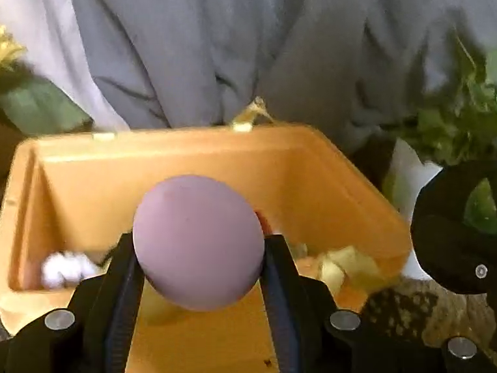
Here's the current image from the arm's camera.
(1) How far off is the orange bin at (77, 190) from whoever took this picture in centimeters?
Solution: 36.5 centimeters
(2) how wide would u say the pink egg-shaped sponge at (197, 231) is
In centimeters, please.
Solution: 3.4 centimeters
